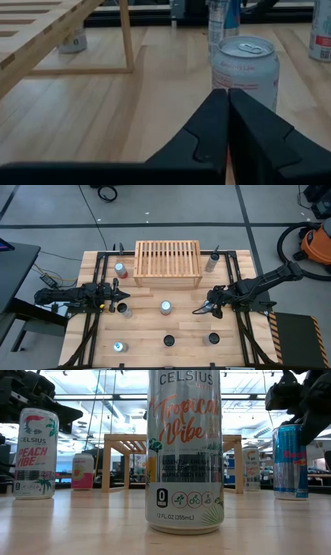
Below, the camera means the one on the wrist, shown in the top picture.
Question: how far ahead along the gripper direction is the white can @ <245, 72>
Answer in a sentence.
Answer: In the pointing direction, the distance still to close between the jaws and the white can @ <245, 72> is 16.5 cm.

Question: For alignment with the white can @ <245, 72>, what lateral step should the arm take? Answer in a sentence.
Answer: To line the gripper up with the white can @ <245, 72>, it needs to move 2.7 cm right.

